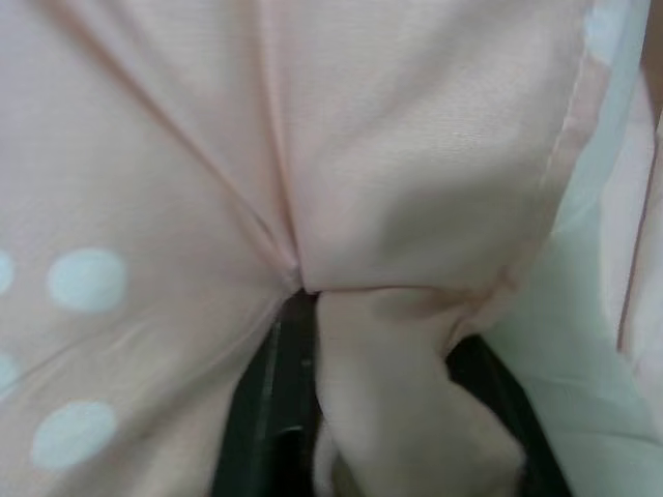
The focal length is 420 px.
the spot at pixel (282, 137) depth: 8 cm
the spot at pixel (295, 346) camera depth: 7 cm
depth to the spot at pixel (451, 86): 7 cm
depth to the spot at pixel (422, 341): 7 cm
the spot at pixel (303, 129) depth from viewpoint: 8 cm
straight-line distance the spot at pixel (451, 86) to the spot at pixel (282, 137): 3 cm
